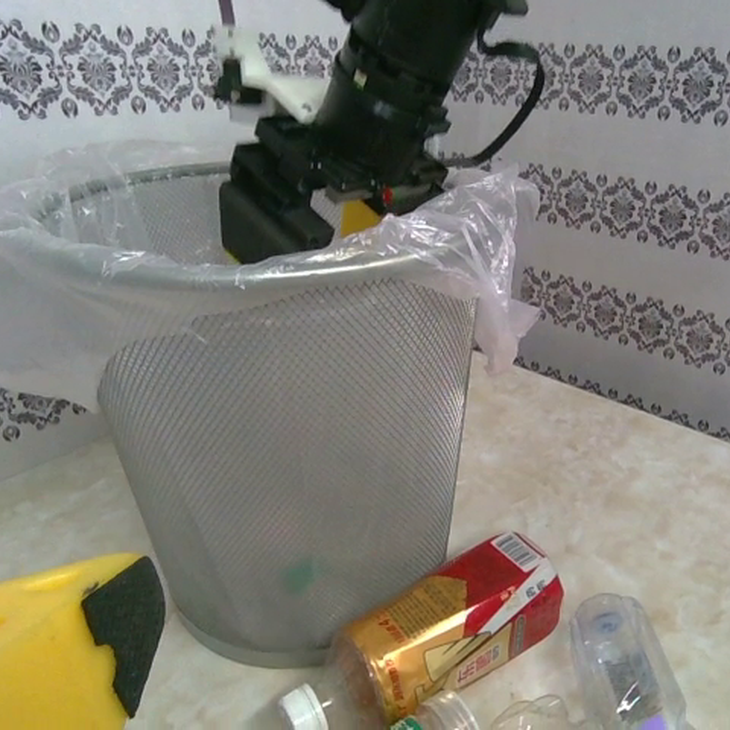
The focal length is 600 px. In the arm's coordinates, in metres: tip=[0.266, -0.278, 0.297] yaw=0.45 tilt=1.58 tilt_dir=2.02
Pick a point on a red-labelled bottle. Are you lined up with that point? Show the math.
Red-labelled bottle: pixel (463, 616)
Going straight down, the gripper lands: below the image
Offset right in the image ≈ 0.014 m
Offset up in the image ≈ 0.184 m
Image right, in the arm's axes = (cos(yaw), sin(yaw)) = (cos(0.45), sin(0.45)) = (0.900, 0.435)
Image up, in the arm's axes = (-sin(yaw), cos(yaw)) = (-0.435, 0.900)
Move = offset right × image right + offset up × image up = 0.014 × (0.900, 0.435) + 0.184 × (-0.435, 0.900) = (-0.067, 0.172) m
Goal = tip + move = (0.266, -0.278) + (-0.067, 0.172) = (0.199, -0.106) m
Length of the move = √((-0.067)² + 0.172²) = 0.185 m
Lined up (within 0.02 m)? 0.185 ≥ 0.02, so no
